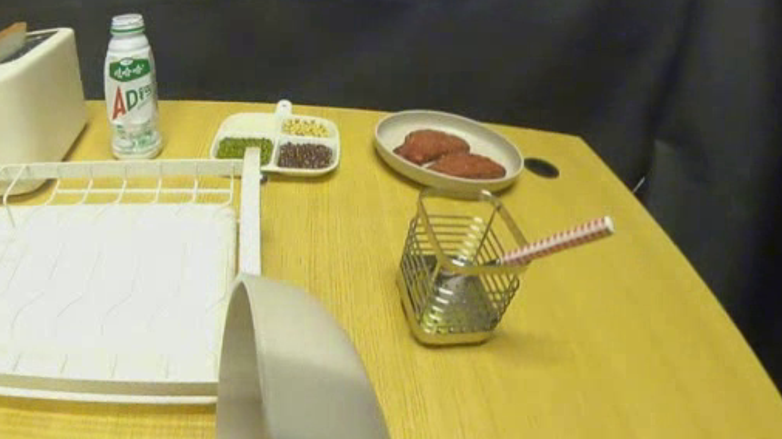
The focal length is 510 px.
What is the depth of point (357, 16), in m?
0.747
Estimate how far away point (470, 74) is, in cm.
85.5
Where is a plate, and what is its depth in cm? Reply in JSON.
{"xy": [411, 121], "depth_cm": 65.1}
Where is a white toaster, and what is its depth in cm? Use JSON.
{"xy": [6, 101], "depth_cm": 36.6}
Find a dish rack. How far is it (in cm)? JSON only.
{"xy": [6, 286], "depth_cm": 33.9}
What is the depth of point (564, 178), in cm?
63.8
